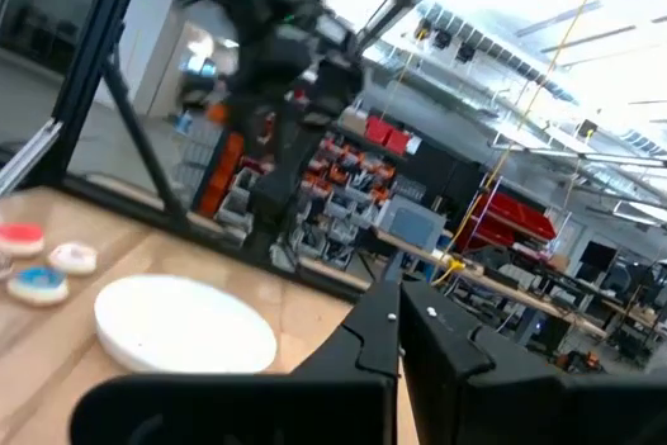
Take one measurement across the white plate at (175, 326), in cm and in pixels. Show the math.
True size: about 19.9 cm
Edge pixels: (96, 322), (269, 326)
Size in the image = sqrt((269 - 96)^2 + (326 - 322)^2) = 173 px
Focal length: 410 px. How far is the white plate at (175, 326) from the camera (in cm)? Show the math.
Depth = focal length * true size / size in the image = 410 * 19.9 / 173 = 47.2 cm
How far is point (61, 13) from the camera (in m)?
3.97
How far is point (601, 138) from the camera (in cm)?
438.0
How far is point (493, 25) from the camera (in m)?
3.64
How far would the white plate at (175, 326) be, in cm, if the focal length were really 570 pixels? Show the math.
Depth = focal length * true size / size in the image = 570 * 19.9 / 173 = 65.6 cm
